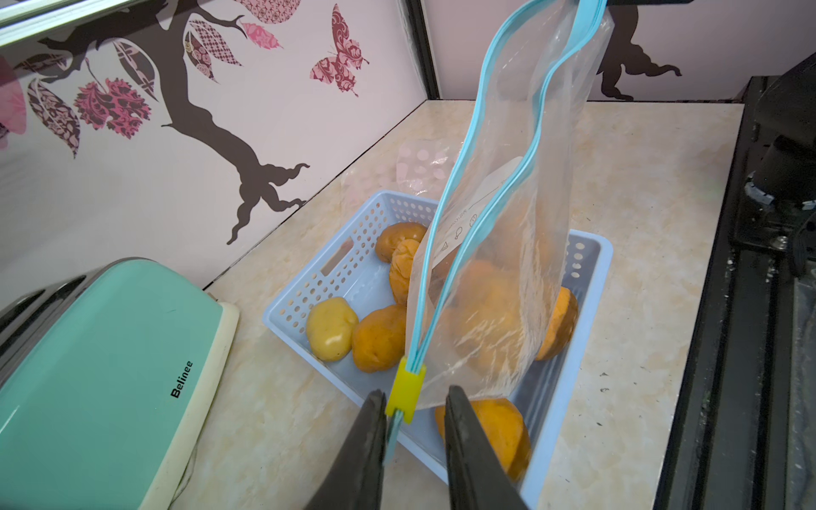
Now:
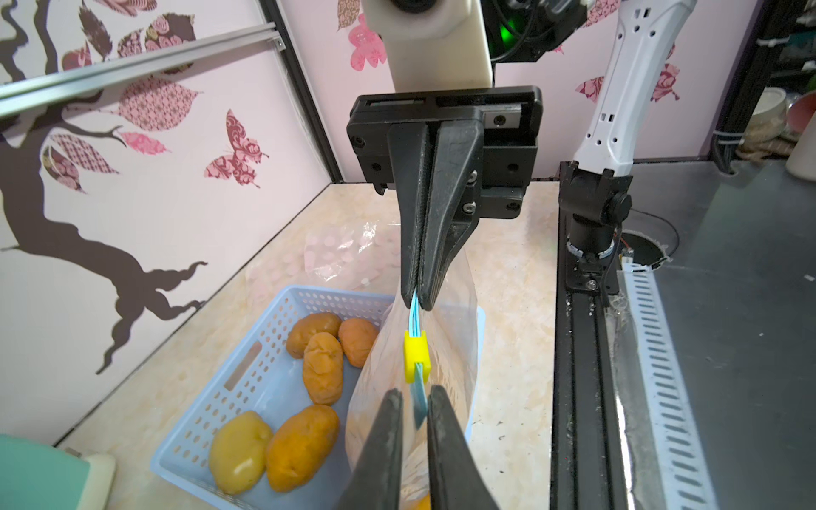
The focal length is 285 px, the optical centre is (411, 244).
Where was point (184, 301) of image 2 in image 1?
[290, 197]
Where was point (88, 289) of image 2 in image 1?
[220, 172]
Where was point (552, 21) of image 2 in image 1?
moved
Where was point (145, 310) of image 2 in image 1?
[261, 199]
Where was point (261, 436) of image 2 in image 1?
[349, 320]
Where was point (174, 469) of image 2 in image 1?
[279, 327]
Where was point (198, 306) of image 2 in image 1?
[300, 204]
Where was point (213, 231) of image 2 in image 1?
[315, 136]
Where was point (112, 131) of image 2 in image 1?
[236, 21]
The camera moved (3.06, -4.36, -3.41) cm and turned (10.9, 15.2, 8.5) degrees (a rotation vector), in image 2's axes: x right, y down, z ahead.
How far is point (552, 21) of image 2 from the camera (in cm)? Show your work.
In image 1: it moved, so can't triangulate
Depth by eye ≈ 19.9 cm
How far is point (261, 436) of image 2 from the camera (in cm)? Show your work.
In image 1: (349, 320)
Lens distortion: small, but non-square pixels can throw off triangulation
Depth by eye ≈ 34.9 cm
